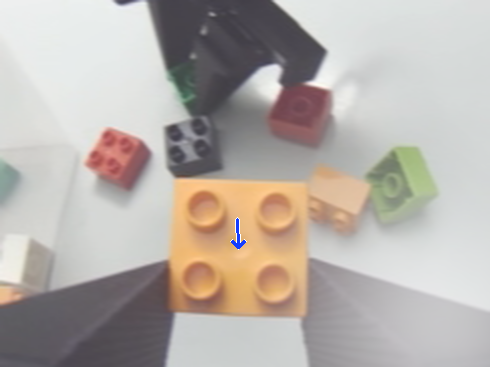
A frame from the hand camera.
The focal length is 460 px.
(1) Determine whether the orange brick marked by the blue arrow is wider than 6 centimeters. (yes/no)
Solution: No.
